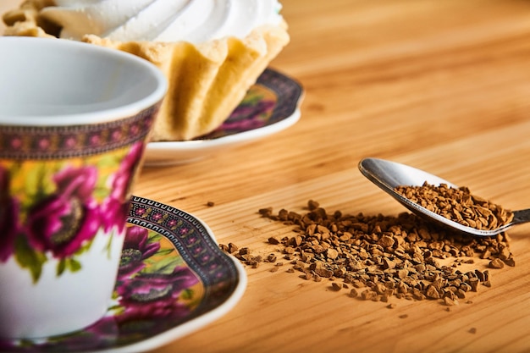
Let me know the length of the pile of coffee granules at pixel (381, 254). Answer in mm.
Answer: 83
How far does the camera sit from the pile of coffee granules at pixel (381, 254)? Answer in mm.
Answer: 358
